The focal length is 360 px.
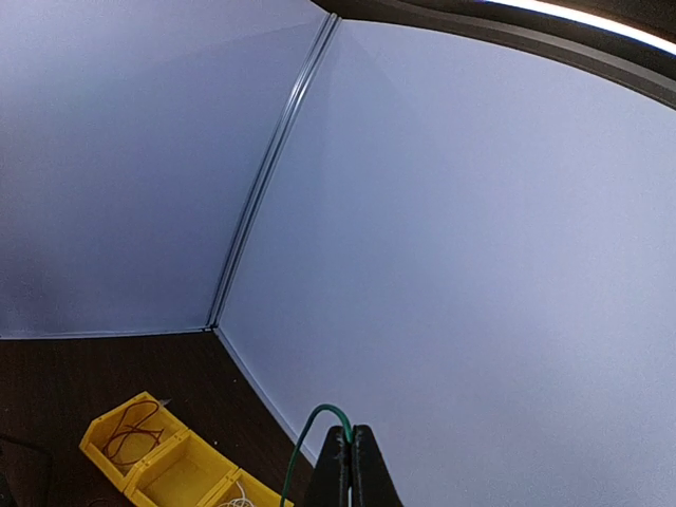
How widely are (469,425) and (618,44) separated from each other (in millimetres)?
2538

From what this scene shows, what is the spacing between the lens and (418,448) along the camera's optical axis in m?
0.59

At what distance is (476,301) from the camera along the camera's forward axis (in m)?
0.55

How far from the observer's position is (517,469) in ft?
1.53

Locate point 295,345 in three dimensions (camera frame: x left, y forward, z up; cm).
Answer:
(11.3, 81.8, -22.2)

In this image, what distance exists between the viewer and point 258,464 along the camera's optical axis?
0.66 meters

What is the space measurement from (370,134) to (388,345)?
41.8cm

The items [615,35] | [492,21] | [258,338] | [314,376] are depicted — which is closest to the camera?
[314,376]

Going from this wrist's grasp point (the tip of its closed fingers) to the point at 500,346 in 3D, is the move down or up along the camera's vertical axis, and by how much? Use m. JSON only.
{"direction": "down", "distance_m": 0.096}

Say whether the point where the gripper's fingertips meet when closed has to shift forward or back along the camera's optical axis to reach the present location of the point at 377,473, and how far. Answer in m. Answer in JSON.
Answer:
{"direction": "back", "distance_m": 0.025}

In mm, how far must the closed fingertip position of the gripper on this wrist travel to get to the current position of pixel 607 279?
492

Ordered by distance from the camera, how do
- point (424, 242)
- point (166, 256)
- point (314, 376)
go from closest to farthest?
point (424, 242) → point (314, 376) → point (166, 256)

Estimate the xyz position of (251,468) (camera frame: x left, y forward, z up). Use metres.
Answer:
(0.191, 0.639, -0.454)

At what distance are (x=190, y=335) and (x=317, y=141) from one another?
0.63m

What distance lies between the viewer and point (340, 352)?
0.73 metres

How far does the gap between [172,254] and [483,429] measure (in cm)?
80.7

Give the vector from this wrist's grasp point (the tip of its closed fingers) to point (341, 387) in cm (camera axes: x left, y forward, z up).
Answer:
(0.5, 62.8, -23.2)

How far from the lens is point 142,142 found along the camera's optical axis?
25.92 inches

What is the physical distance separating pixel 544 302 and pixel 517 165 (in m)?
0.22

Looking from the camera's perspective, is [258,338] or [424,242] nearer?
[424,242]

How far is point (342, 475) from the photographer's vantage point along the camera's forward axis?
68mm

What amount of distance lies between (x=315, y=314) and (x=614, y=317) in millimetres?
586

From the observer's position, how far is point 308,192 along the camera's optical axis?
812 mm

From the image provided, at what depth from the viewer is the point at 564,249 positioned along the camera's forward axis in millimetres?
458

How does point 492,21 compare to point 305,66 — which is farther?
point 492,21

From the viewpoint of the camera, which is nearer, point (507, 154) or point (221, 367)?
point (507, 154)

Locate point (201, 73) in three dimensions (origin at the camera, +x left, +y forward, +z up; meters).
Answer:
(0.306, 0.667, 0.383)
